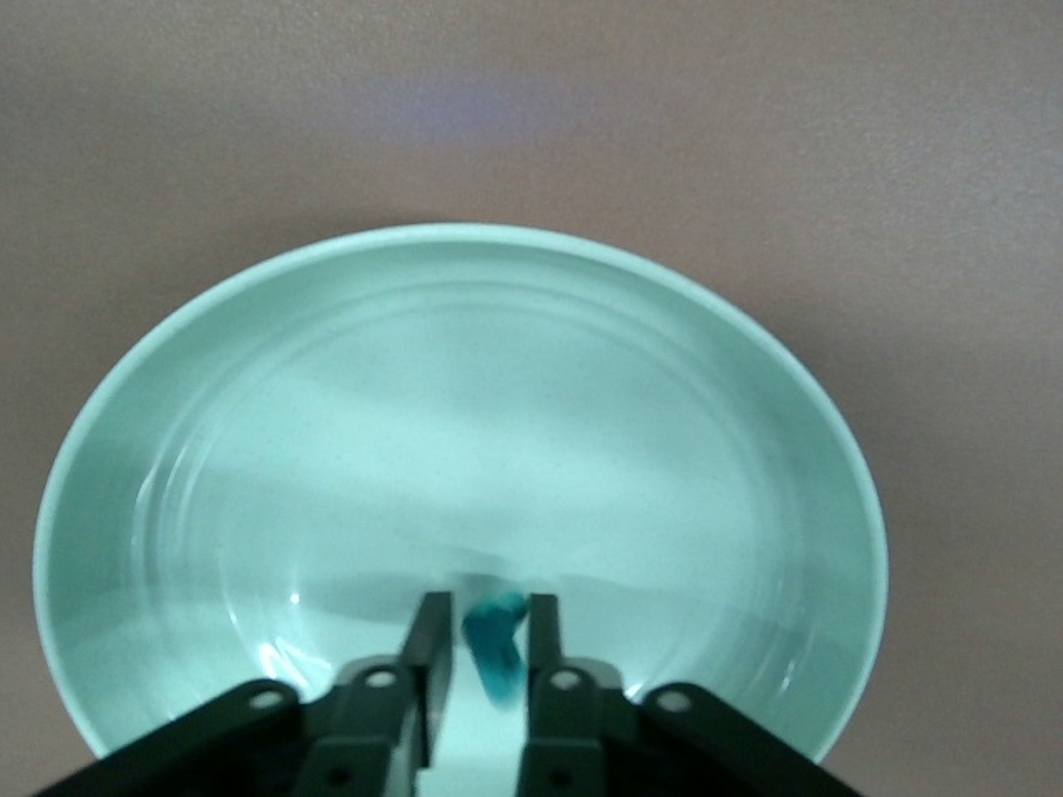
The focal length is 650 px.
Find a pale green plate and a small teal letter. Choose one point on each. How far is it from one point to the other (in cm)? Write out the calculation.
Pale green plate: pixel (464, 415), depth: about 15.6 cm
Small teal letter: pixel (494, 651), depth: about 15.9 cm
Gap across the image: about 5.9 cm
Depth gap = 15.9 - 15.6 = 0.3 cm
Straight-line distance = sqrt(gap across the image^2 + depth gap^2) = sqrt(5.9^2 + 0.3^2) = 5.9 cm
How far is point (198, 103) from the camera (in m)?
0.135
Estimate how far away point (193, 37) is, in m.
0.131
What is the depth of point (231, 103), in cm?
13.5
